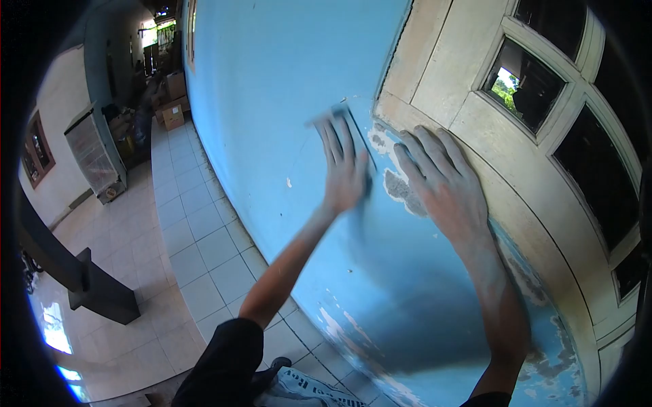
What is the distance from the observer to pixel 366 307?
574 millimetres

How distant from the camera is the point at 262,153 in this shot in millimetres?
666

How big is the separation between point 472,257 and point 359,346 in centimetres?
84.6

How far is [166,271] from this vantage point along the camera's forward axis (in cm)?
158.2

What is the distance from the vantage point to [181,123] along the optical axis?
2.255 m

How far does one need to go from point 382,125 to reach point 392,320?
0.480 meters

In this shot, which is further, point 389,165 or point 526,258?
point 389,165

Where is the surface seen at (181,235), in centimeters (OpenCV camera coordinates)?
(-137.5, 23.9, 145.2)

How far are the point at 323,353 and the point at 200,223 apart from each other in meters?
1.452

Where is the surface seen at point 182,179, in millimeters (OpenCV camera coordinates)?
(-1735, -323, 1859)

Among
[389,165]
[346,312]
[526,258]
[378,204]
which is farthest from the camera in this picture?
[346,312]

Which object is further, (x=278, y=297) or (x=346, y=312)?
(x=346, y=312)

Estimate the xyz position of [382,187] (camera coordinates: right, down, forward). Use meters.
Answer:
(0.073, -0.033, 0.336)

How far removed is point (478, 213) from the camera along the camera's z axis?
0.202 metres

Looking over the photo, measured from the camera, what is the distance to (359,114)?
0.300m

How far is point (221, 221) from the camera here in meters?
1.633

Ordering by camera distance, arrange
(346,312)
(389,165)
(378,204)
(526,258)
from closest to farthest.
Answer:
(526,258) < (389,165) < (378,204) < (346,312)

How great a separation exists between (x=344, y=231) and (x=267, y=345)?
1167 mm

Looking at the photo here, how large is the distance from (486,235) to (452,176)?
0.084 metres

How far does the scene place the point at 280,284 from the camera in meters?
0.324

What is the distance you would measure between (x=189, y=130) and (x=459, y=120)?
127.98 inches

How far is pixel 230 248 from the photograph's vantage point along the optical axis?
1.503 meters
